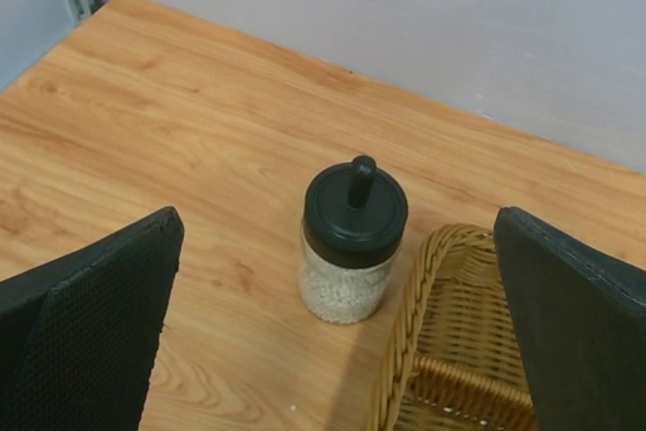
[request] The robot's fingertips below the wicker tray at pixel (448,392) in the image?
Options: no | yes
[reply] no
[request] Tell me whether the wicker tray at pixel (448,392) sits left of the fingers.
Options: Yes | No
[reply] No
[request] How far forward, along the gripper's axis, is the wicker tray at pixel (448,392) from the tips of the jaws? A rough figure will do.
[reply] 15 millimetres
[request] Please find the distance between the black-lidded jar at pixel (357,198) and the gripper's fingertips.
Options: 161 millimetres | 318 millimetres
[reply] 161 millimetres
